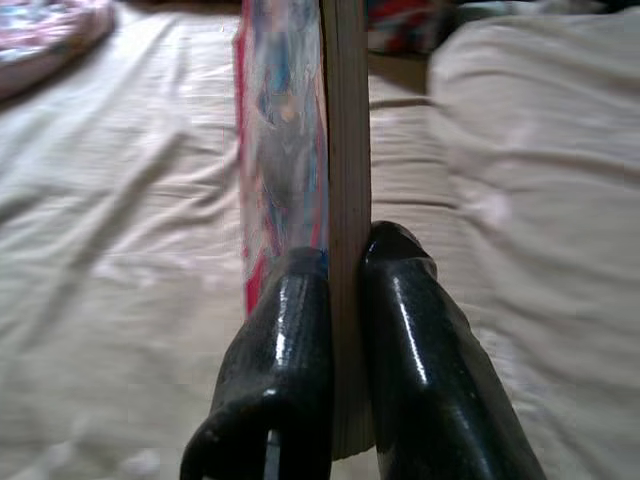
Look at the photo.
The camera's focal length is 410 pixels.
1. How far back from the lens is the spot at pixel (x=481, y=42)? No need to be exact.
About 49 centimetres
2. Let me know the depth of the spot at pixel (x=561, y=251). No need to be exact.
About 27 centimetres
3. I'd like the distance from the camera to the spot at pixel (x=401, y=177). No need to be exact.
About 48 centimetres
4. Say the depth of the spot at pixel (x=551, y=103). No need to be exact.
About 37 centimetres
5. Give me the range from the camera to the spot at pixel (x=519, y=344). No need to be exact.
About 28 centimetres
6. Depth to the spot at pixel (x=351, y=30), please. No need to be exact.
About 8 centimetres
